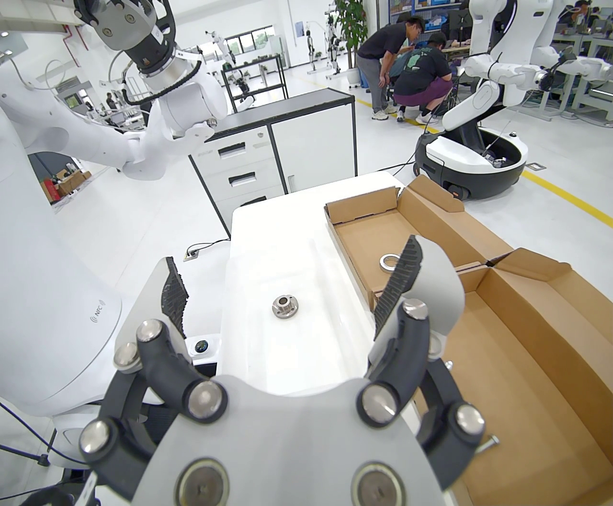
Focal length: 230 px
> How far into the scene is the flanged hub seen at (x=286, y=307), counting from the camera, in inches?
18.5
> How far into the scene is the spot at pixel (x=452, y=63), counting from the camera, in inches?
117.7
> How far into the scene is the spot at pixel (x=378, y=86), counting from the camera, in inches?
125.9
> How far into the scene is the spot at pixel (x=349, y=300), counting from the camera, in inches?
18.7
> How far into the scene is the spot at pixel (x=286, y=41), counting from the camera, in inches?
210.7
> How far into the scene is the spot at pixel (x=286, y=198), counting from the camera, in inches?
33.6
